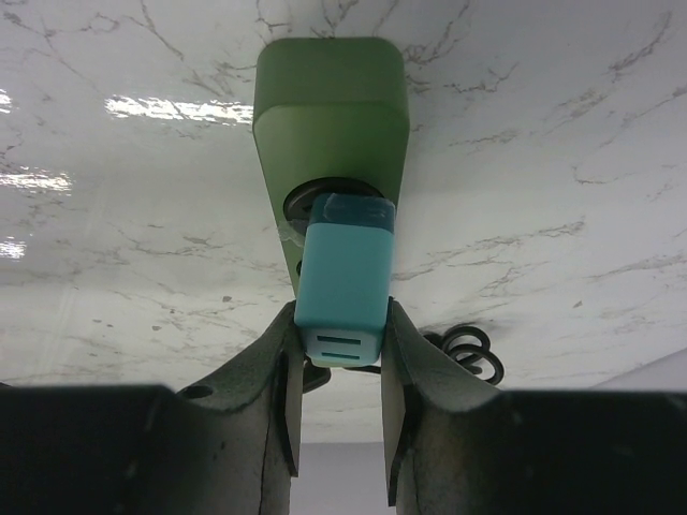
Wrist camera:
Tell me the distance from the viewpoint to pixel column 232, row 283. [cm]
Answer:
26.2 cm.
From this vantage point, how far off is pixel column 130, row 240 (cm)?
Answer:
21.8 cm.
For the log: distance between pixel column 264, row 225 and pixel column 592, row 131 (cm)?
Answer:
14.7 cm.
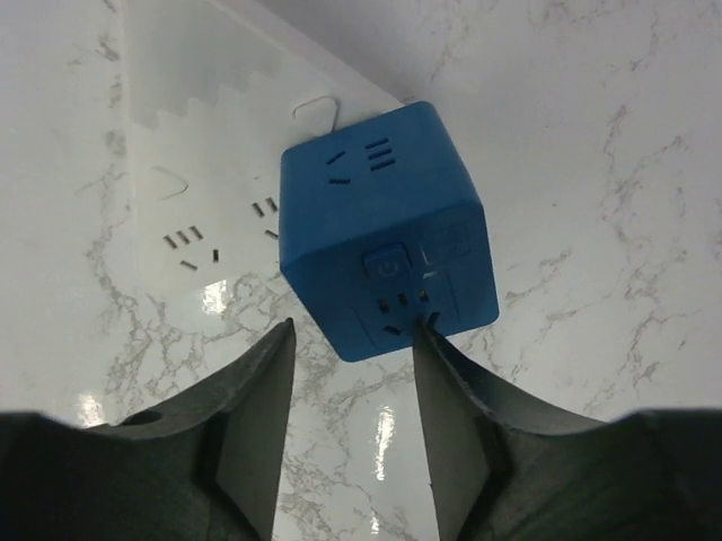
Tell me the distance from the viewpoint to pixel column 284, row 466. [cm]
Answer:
28.3 cm.
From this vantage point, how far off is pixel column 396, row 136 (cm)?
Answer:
15.3 cm.
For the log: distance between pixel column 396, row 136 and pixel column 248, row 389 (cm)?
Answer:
10.1 cm.
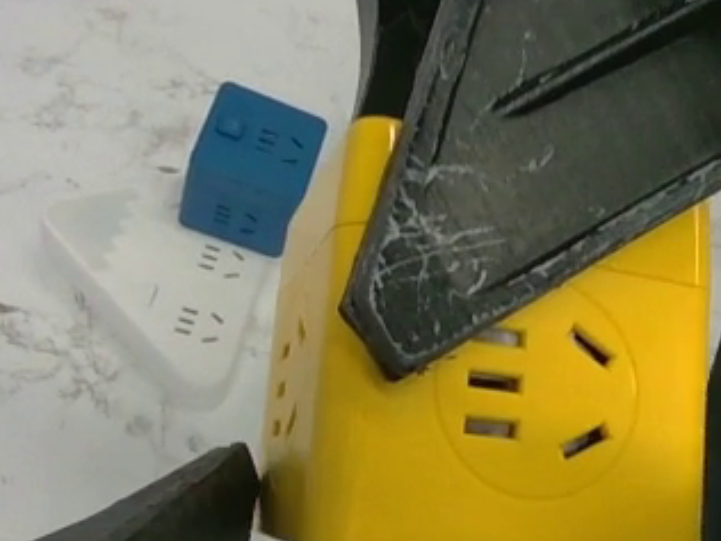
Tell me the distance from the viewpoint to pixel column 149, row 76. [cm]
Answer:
63.4 cm.
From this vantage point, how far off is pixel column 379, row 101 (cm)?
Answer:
18.2 cm.
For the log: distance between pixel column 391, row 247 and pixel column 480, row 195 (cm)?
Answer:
1.4 cm.
